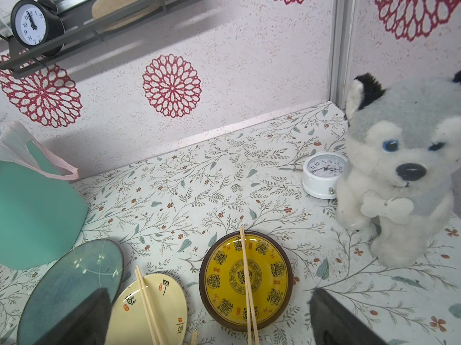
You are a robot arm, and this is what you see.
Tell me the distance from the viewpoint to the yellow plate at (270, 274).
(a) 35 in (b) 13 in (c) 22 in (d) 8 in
(b) 13 in
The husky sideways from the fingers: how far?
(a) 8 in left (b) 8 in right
(b) 8 in right
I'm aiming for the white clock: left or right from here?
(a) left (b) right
(b) right
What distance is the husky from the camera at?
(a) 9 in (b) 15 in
(a) 9 in
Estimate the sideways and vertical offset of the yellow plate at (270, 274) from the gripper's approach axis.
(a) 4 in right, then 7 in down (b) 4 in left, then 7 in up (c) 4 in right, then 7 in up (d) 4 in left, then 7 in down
(a) 4 in right, then 7 in down
